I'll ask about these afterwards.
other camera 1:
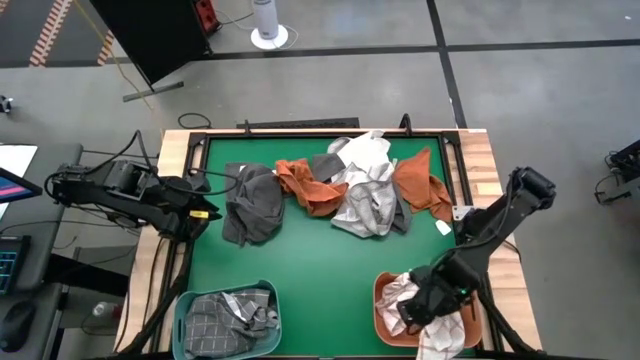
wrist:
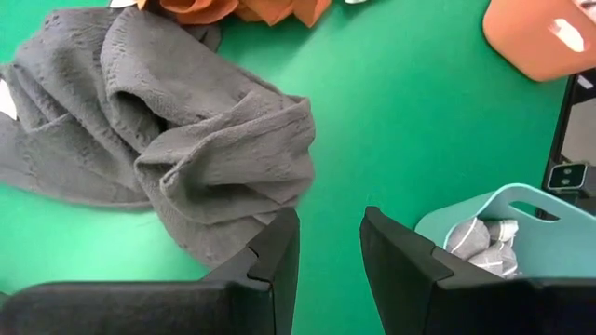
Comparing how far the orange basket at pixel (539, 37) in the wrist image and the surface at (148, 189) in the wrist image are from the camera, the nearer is the surface at (148, 189) in the wrist image.
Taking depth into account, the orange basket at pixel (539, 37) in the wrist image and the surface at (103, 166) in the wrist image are 22 inches apart.
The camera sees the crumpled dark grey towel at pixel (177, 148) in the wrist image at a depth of 9 inches.
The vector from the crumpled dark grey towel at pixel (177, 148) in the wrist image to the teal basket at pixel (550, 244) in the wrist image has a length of 16 inches.
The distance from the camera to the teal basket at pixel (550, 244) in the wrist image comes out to 13 inches.
